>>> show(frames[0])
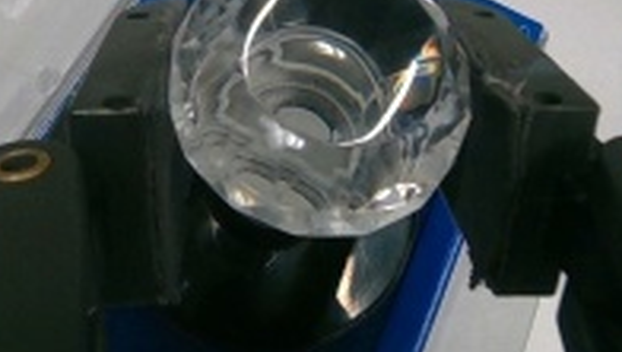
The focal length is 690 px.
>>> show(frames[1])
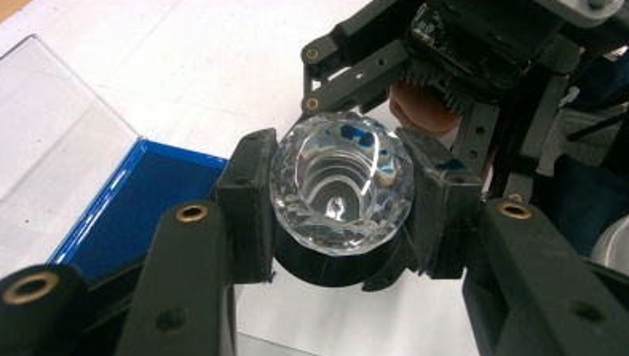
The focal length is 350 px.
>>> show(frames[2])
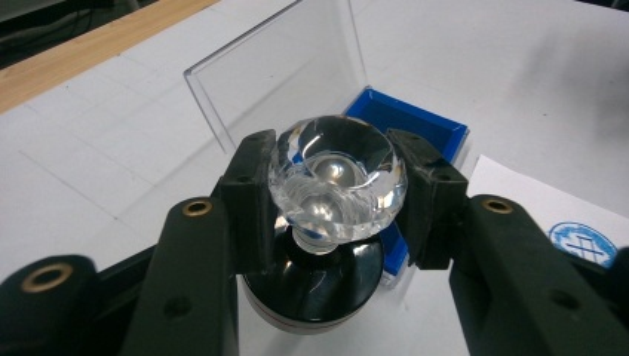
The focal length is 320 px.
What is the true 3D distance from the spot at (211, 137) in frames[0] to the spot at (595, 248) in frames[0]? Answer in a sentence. The spot at (595, 248) in frames[0] lies at a distance from the spot at (211, 137) in frames[0] of about 4.8 centimetres.
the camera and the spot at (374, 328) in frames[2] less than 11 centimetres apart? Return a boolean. false
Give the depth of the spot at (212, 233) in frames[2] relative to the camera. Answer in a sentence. The range from the camera to the spot at (212, 233) in frames[2] is 6.9 centimetres.
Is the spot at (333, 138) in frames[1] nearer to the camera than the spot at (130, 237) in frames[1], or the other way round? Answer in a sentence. Of the two, the spot at (130, 237) in frames[1] and the spot at (333, 138) in frames[1], the one nearest the camera is the spot at (333, 138) in frames[1].
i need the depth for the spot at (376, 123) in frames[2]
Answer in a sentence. The camera is separated from the spot at (376, 123) in frames[2] by 23.5 centimetres.
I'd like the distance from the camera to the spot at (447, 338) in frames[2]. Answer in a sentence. The distance between the lens and the spot at (447, 338) in frames[2] is 16.0 centimetres.
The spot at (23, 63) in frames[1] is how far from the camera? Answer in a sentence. The z-distance from the camera to the spot at (23, 63) in frames[1] is 18.8 centimetres.
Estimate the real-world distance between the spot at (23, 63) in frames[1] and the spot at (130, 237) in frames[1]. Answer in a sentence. The segment joining the spot at (23, 63) in frames[1] and the spot at (130, 237) in frames[1] has a length of 11.1 centimetres.
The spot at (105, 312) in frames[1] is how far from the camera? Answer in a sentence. The camera is separated from the spot at (105, 312) in frames[1] by 6.6 centimetres.
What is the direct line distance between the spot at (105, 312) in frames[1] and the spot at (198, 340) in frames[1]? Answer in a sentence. Between the spot at (105, 312) in frames[1] and the spot at (198, 340) in frames[1], the distance is 3.0 centimetres.
